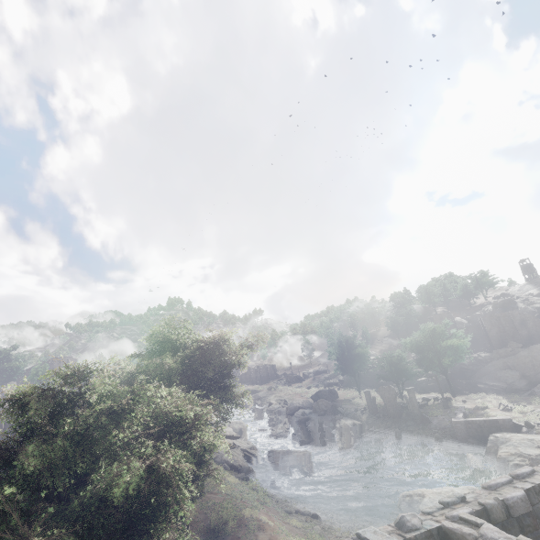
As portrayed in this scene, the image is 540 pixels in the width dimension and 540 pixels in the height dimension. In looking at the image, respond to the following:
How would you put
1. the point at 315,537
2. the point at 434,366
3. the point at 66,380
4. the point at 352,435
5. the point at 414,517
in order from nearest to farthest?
the point at 414,517, the point at 66,380, the point at 315,537, the point at 352,435, the point at 434,366

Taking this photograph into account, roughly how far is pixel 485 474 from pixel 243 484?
2424cm

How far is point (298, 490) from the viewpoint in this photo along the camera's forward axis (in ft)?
101

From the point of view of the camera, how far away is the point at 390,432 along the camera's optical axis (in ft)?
140

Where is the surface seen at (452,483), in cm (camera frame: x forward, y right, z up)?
(3022, 1853, -2183)

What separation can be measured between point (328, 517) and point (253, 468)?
14791 millimetres

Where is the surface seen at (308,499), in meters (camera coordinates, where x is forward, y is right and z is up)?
(28.33, 3.67, -22.10)

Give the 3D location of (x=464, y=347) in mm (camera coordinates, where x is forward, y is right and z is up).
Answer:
(52047, 34047, -13841)

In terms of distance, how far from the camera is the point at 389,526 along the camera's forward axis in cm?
655

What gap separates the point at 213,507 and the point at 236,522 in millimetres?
2508

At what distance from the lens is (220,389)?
824 inches

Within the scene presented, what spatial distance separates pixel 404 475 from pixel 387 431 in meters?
9.77

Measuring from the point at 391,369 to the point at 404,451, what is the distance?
19.5 metres

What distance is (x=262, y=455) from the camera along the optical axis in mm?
40103

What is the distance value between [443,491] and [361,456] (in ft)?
54.9

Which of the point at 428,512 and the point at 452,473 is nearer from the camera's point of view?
the point at 428,512

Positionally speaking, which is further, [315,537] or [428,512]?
[315,537]

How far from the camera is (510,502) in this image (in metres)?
6.83

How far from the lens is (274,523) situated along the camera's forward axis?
55.8ft

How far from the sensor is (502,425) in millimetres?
33792

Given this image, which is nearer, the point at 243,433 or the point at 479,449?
the point at 479,449

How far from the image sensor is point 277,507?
23.8 metres

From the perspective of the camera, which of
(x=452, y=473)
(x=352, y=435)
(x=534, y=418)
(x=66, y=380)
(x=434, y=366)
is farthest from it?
(x=434, y=366)
